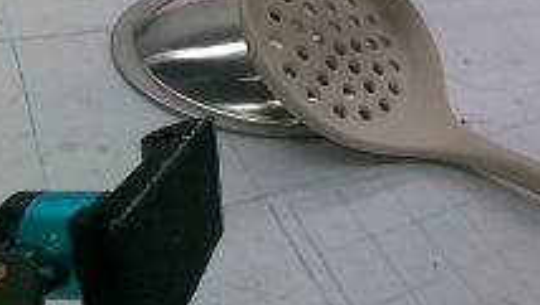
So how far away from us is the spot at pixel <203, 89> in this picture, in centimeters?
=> ~24.1 centimetres.
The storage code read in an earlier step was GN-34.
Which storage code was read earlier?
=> GN-34
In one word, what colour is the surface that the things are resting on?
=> White
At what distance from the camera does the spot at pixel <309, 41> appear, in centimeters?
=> ~22.5 centimetres.
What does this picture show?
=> It shows a beige perforated utensil leaning on a shiny metal object, with part of a black and teal gripper in the foreground.
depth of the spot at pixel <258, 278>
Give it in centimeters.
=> ~17.1 centimetres.
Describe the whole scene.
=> A beige utensil with a round head full of holes rests against a shiny, rounded metal object with a flat rim. They are on a whitish surface marked with thin lines. A black gripper part with a teal section reaches in from the lower left.
